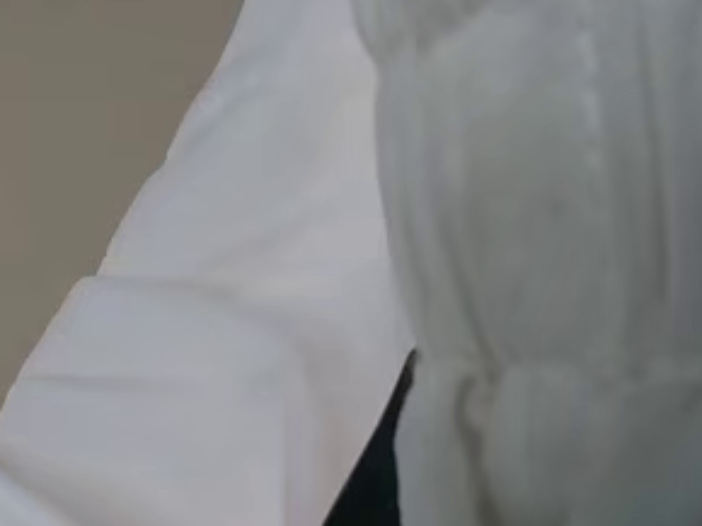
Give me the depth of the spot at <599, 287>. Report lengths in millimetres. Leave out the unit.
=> 66
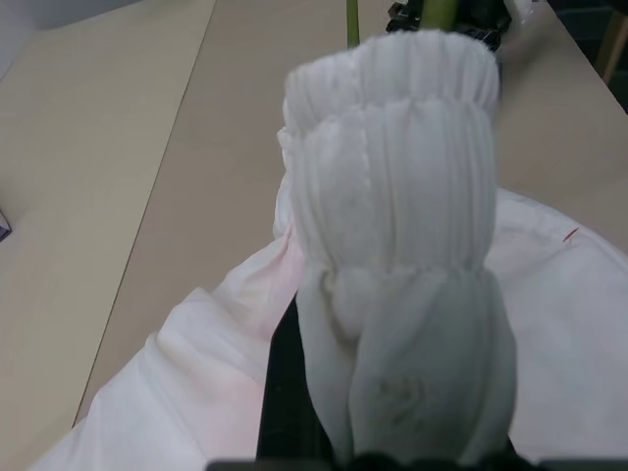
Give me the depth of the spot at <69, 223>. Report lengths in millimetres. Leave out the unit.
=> 379
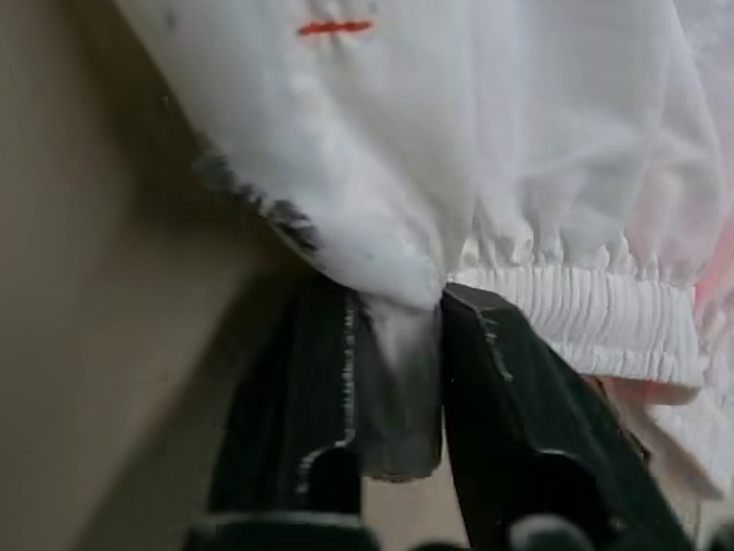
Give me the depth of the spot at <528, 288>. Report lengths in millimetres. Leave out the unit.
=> 108
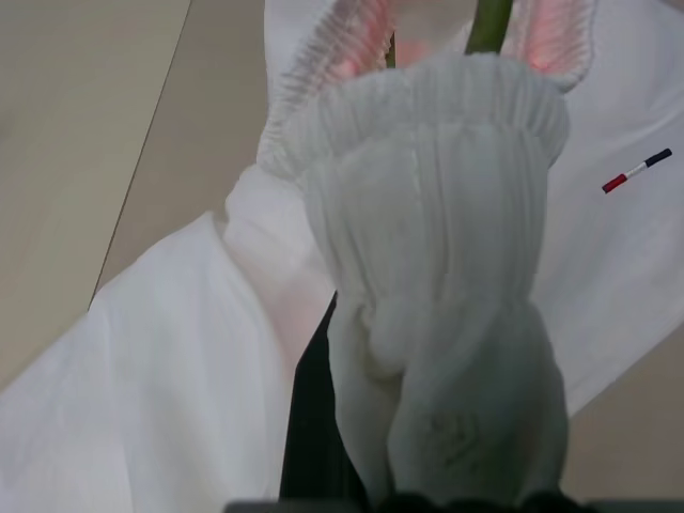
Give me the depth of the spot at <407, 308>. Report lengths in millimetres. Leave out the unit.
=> 66
